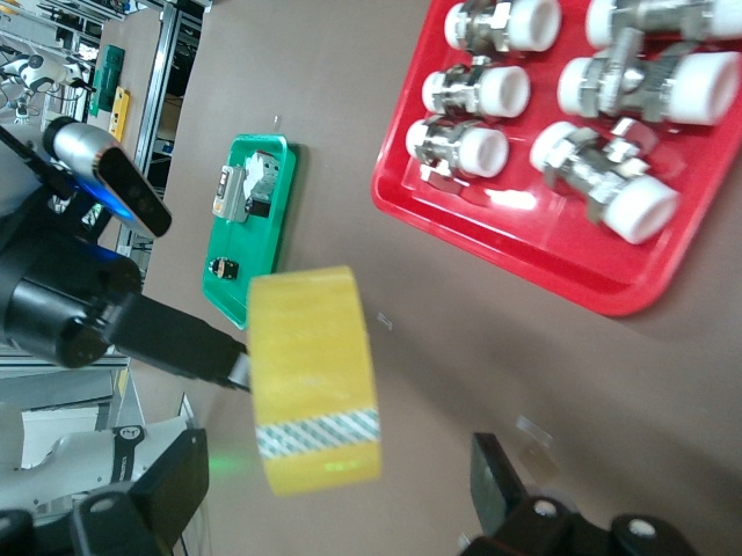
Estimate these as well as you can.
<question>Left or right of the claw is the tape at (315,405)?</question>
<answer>Left.</answer>
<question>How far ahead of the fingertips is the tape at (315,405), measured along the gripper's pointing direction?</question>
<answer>23 mm more.</answer>
